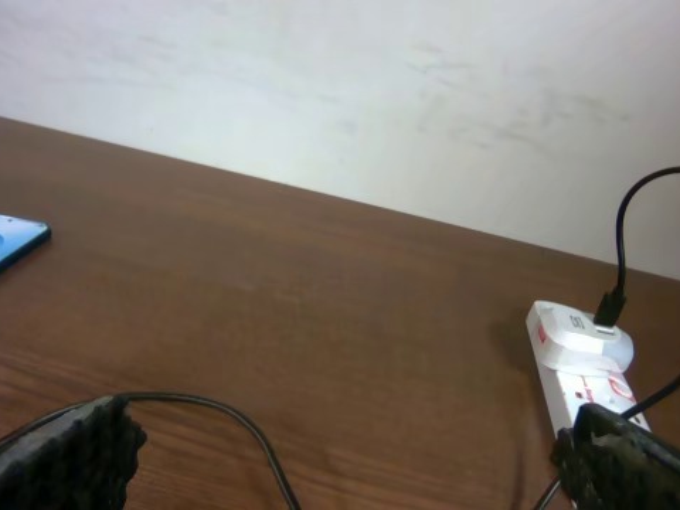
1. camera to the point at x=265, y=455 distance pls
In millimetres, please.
274
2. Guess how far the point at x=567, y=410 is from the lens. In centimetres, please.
31.8
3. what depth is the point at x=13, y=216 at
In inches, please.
17.6
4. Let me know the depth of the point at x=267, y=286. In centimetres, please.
42.3
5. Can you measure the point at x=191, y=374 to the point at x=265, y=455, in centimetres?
8.1
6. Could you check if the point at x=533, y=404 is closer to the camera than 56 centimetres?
Yes.
